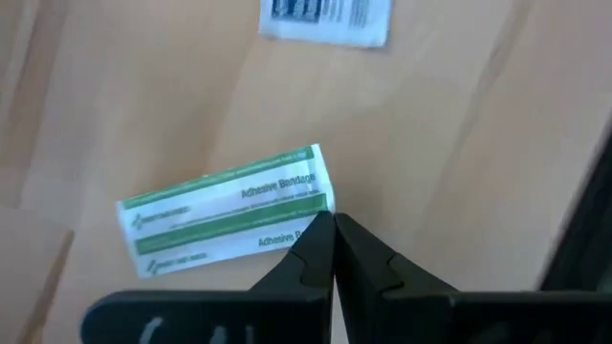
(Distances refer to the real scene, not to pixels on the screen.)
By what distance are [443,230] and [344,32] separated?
0.09 m

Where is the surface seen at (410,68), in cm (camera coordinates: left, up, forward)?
(-3.8, 4.0, 11.5)

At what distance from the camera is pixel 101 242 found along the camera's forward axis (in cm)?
12.9

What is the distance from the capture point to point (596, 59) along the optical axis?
0.365 feet

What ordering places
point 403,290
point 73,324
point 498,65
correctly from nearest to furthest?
1. point 403,290
2. point 498,65
3. point 73,324

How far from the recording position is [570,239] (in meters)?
0.12

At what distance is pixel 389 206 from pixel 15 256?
159 mm

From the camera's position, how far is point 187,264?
123 mm

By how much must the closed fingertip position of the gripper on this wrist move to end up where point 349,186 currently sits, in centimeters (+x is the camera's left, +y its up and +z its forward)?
(-0.6, 1.4, 1.1)

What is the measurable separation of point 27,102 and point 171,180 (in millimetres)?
67

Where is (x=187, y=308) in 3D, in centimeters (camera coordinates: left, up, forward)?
(1.3, -1.5, 3.4)

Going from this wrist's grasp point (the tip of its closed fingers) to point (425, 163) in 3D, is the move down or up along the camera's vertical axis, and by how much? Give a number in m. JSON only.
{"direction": "up", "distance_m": 0.023}

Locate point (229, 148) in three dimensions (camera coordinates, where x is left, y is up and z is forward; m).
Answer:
(0.031, 0.010, 0.122)

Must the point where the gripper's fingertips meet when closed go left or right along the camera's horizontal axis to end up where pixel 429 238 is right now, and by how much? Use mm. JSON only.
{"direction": "right", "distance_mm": 38}

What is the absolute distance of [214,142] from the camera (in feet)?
0.40

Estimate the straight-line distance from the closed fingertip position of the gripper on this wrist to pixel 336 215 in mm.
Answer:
9

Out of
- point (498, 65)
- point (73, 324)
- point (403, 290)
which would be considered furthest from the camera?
point (73, 324)

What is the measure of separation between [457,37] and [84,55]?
14.4cm

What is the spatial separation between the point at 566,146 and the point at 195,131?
5.58 inches

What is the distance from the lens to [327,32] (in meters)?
0.12

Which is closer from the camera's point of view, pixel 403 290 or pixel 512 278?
pixel 403 290

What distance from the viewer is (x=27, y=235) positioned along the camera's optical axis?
0.13 metres

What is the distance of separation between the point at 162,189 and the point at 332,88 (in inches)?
3.04

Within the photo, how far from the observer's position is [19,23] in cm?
12.2

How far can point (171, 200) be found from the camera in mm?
119

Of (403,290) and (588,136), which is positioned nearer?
(403,290)

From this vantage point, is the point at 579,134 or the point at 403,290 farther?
the point at 579,134
